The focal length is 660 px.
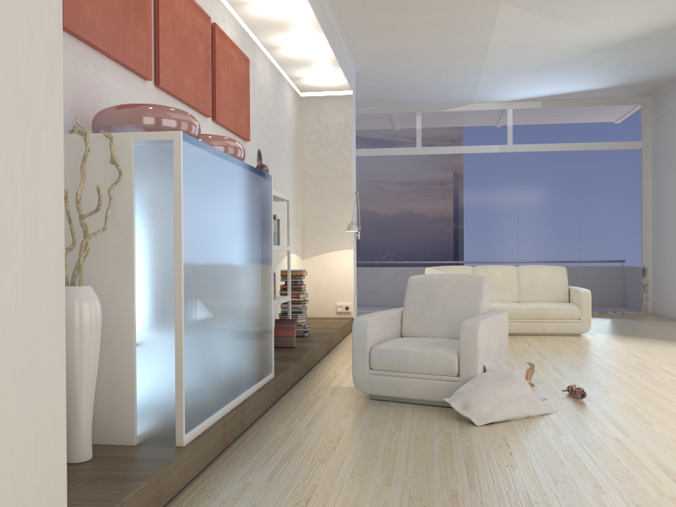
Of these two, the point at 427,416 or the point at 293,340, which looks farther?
the point at 293,340

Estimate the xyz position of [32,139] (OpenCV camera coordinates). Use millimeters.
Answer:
(-822, -306, 1781)

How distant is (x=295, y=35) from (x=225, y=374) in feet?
14.1

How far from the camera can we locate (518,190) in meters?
11.1

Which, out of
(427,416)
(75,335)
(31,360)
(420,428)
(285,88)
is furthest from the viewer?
(285,88)

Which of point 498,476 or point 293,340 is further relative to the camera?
point 293,340

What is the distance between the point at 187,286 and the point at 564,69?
775 centimetres

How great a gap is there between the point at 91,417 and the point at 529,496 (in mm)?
1848

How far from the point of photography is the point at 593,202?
10.9 metres

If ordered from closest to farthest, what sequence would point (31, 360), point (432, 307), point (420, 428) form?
1. point (31, 360)
2. point (420, 428)
3. point (432, 307)

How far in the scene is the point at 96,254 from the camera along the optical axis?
296 cm

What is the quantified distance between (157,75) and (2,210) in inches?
111

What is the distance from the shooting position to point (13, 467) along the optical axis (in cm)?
169

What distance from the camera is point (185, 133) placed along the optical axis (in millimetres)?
2957

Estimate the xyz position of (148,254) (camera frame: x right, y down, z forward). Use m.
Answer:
(-0.84, 0.01, 2.93)

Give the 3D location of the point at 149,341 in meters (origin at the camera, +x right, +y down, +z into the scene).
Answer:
(-0.84, 0.39, 2.93)

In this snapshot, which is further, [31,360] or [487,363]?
[487,363]

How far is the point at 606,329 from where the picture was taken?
8615 millimetres

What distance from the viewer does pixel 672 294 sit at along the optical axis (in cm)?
981

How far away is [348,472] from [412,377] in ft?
4.77

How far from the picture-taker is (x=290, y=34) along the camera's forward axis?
21.8ft

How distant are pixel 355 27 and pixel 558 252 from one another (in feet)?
18.5

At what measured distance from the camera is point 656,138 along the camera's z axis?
10504 millimetres
